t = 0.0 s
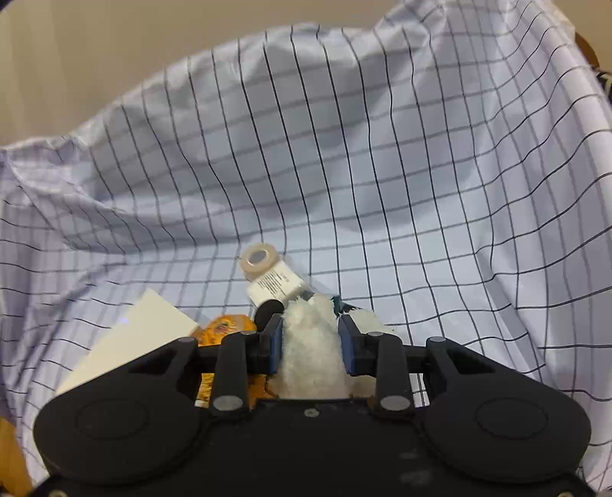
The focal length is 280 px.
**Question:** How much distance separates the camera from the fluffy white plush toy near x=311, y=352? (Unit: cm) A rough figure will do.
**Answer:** 11

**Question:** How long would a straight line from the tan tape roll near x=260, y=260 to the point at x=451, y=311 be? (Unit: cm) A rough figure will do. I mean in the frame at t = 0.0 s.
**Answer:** 22

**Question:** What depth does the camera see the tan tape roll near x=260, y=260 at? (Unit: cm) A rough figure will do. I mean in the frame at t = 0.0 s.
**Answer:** 34

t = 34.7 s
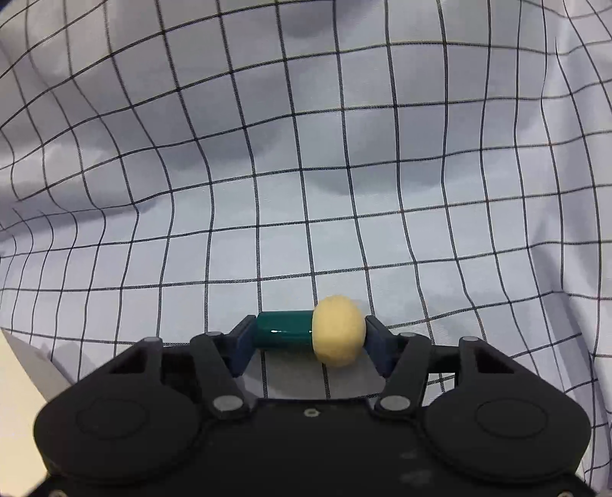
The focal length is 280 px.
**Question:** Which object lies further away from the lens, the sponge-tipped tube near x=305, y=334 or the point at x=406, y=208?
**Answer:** point at x=406, y=208

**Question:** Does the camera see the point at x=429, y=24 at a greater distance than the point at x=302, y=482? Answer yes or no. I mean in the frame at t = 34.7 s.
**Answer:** yes

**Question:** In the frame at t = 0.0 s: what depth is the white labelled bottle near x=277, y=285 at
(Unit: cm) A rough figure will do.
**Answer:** 30

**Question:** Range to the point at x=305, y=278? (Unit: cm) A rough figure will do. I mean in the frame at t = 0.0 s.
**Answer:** 34

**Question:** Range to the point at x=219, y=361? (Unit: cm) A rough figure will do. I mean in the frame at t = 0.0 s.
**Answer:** 7

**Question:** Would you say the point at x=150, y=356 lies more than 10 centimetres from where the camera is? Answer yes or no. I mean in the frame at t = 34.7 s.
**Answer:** no

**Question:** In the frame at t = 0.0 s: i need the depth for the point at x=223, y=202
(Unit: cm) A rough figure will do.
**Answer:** 36

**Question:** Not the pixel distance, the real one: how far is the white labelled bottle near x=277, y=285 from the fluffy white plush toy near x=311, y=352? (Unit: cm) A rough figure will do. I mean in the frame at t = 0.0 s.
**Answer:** 20

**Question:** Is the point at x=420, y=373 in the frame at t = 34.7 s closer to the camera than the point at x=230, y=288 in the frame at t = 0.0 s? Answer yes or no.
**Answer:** yes

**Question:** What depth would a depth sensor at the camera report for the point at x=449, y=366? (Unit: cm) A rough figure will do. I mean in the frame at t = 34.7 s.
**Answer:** 8

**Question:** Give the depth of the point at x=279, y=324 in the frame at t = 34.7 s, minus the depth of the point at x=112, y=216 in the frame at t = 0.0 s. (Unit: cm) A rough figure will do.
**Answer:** -20

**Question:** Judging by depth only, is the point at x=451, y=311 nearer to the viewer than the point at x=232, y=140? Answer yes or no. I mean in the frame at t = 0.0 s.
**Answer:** yes

